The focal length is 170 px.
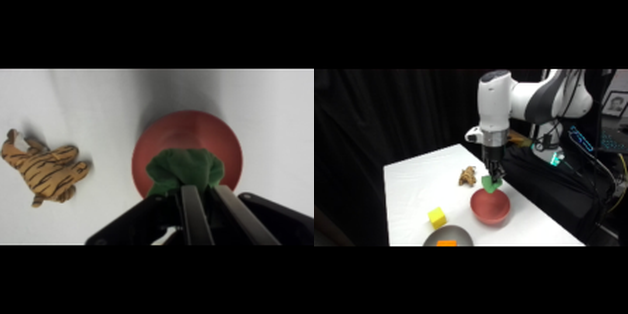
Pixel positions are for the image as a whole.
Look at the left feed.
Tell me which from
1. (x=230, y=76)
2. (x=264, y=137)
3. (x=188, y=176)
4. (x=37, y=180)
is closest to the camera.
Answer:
(x=188, y=176)

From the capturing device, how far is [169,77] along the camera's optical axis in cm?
29.0

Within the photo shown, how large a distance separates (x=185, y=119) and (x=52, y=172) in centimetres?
23.1

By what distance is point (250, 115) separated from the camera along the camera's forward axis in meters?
0.305

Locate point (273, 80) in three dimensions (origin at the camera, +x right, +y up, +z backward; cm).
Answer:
(20.0, 13.5, -29.1)

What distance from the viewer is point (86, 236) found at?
0.366 meters

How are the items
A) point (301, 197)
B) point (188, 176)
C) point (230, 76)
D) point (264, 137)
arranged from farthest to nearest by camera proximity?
point (301, 197), point (264, 137), point (230, 76), point (188, 176)

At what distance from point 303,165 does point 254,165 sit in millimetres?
95

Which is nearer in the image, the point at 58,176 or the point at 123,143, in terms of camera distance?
the point at 58,176

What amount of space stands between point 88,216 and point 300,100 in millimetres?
458

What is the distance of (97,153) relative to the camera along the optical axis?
0.321 m

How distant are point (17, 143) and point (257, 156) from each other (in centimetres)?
41.4

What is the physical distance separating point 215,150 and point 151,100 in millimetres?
145

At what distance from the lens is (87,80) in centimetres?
29.0

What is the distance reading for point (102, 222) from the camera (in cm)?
35.7

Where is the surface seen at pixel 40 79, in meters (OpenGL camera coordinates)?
(-0.201, 0.137, -0.290)

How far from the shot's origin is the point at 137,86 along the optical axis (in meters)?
0.293

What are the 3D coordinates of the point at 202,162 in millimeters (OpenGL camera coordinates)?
(38, -2, -144)

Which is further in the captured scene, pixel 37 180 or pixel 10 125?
pixel 10 125

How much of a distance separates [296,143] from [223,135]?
15.9 cm

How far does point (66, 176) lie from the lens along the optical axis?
0.276 metres

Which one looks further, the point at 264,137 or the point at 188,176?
the point at 264,137

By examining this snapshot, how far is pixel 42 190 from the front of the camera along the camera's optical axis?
0.856 feet
